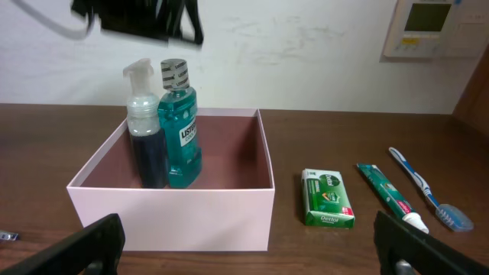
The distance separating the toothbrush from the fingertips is 351 millimetres.
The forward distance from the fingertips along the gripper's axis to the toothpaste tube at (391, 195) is 201 millimetres.
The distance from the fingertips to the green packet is 242 millimetres.
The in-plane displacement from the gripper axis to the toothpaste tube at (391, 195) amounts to 202 millimetres right and 141 millimetres down.
